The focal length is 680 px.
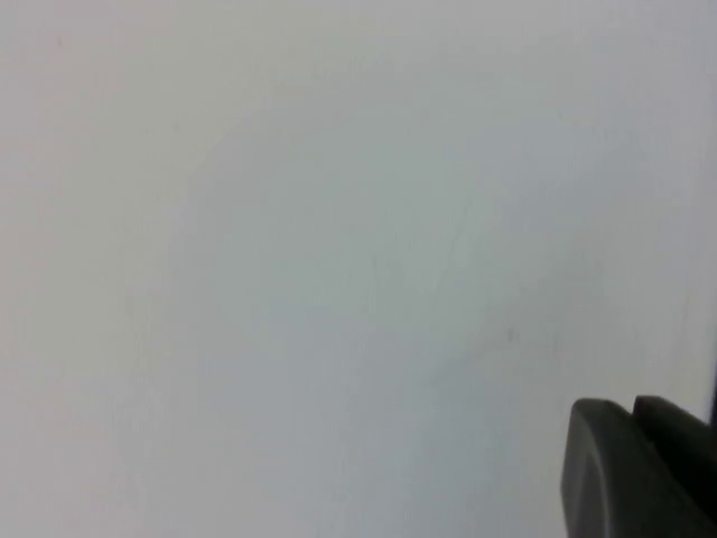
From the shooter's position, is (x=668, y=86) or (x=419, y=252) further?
(x=668, y=86)

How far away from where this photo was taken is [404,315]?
0.408m

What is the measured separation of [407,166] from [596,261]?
199 mm

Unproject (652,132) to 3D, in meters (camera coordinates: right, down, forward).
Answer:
(0.253, -0.124, 0.597)

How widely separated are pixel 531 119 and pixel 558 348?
16.8cm

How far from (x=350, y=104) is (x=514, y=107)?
5.76 inches

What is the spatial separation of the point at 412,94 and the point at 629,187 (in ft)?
0.780

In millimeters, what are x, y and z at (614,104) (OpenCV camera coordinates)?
(207, -140, 562)

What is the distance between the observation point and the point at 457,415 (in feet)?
1.386

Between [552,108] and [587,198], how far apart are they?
0.077m

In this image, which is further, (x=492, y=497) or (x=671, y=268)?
(x=671, y=268)

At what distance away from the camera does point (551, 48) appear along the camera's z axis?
1.701ft

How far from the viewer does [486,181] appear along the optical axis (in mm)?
468

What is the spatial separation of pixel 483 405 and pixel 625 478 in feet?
1.173

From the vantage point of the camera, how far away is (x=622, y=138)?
57.0 centimetres

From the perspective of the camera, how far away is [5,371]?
283 mm

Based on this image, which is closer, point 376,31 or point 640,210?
point 376,31

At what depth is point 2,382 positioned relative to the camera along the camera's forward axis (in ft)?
0.927

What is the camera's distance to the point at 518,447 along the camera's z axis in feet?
1.483

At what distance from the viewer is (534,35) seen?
0.508 meters

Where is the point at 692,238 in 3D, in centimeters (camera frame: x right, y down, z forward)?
(30.0, -3.4, 62.2)
